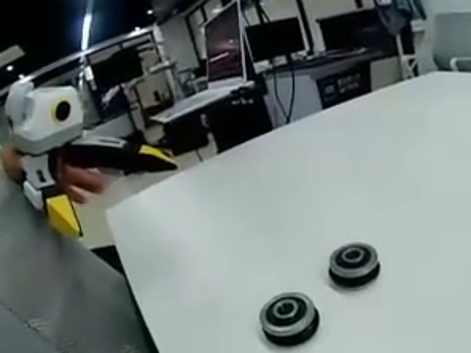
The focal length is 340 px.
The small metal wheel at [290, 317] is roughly 4.1 centimetres across.
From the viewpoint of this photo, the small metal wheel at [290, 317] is 23.6 centimetres away.
